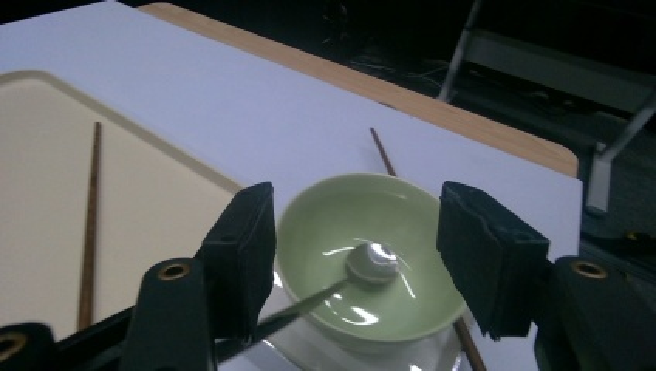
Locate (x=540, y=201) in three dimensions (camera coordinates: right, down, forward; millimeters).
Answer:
(216, 17, 338)

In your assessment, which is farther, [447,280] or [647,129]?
[647,129]

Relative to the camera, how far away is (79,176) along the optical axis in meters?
0.305

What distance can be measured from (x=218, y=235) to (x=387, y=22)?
1977 mm

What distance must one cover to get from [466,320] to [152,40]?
55.8 centimetres

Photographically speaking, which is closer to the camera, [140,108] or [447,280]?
[447,280]

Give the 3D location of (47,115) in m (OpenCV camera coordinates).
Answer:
(-0.304, -0.076, 0.362)

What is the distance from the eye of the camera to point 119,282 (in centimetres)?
23.9

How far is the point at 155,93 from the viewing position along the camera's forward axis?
0.414 metres

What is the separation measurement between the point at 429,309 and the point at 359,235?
7.4cm

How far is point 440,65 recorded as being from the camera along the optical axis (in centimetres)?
188.7

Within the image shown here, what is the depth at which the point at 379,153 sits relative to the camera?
1.213ft

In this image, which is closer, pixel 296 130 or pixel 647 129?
pixel 296 130

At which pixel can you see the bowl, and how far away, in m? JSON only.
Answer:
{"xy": [364, 232], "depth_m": 0.262}

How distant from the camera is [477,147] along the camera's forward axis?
15.50 inches

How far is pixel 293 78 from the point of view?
1.534 feet

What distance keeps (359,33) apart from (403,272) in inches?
74.14

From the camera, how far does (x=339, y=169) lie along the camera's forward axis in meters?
0.347
